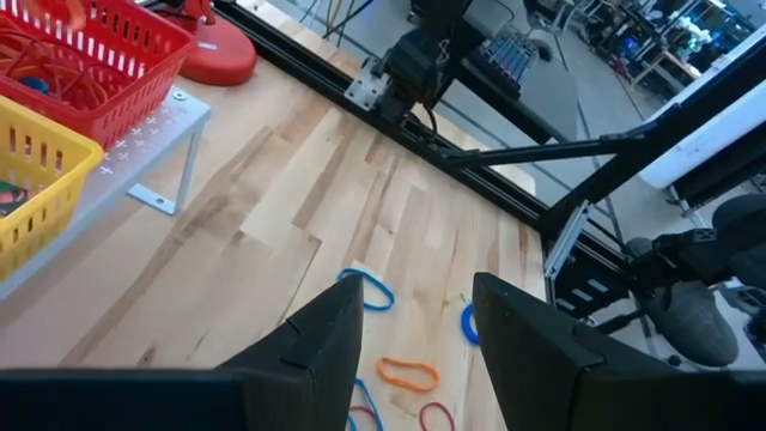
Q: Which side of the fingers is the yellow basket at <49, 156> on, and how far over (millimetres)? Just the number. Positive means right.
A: -172
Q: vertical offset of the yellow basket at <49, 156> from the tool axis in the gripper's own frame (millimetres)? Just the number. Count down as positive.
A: -21
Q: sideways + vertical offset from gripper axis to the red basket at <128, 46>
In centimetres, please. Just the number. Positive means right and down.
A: (-19.2, -7.8)
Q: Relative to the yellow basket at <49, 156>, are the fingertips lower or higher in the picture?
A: lower
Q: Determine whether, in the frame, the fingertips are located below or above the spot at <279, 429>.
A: above
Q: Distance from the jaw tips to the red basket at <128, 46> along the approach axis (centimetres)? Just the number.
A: 19.7
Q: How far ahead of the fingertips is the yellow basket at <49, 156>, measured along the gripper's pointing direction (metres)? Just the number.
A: 0.086
